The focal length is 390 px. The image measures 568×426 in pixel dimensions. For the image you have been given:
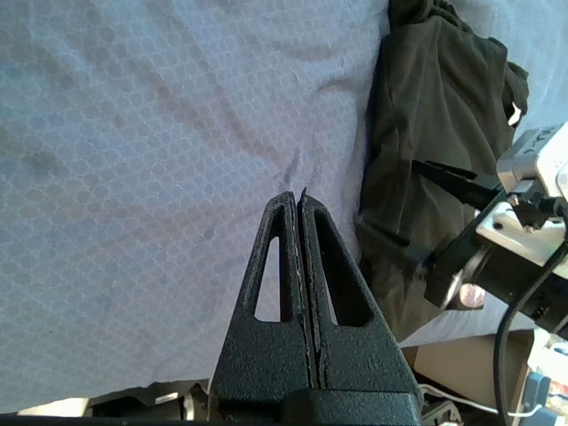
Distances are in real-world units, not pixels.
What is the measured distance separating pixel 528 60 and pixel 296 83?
1.443 ft

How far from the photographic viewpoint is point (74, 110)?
17.6 cm

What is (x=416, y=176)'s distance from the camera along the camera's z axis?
14.18 inches

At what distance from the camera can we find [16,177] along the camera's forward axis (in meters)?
0.17

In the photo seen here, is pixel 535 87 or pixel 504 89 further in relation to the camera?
pixel 535 87

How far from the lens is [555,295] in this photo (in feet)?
0.87

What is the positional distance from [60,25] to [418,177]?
0.30 meters

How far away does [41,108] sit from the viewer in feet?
0.55

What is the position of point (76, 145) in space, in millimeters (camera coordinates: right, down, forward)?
(-100, -32, 178)

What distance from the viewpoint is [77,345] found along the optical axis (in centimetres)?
20.7

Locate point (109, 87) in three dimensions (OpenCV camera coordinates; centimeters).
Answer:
(-8.7, -6.2, 18.5)

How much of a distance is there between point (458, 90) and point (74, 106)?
34.5 centimetres

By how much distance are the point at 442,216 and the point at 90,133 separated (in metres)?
0.33

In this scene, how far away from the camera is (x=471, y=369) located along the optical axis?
1249 mm

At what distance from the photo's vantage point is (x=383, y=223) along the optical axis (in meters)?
0.33

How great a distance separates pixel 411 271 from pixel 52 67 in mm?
271

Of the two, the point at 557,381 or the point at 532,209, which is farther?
the point at 557,381

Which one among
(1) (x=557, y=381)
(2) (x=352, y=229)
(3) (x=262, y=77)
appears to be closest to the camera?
(3) (x=262, y=77)

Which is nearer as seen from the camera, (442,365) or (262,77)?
(262,77)

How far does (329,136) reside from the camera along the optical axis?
0.30 metres

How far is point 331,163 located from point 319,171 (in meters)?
0.01

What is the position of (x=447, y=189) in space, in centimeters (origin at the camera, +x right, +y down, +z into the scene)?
(14.0, -2.1, 34.3)

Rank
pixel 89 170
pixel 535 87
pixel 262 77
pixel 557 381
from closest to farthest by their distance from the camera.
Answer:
1. pixel 89 170
2. pixel 262 77
3. pixel 535 87
4. pixel 557 381
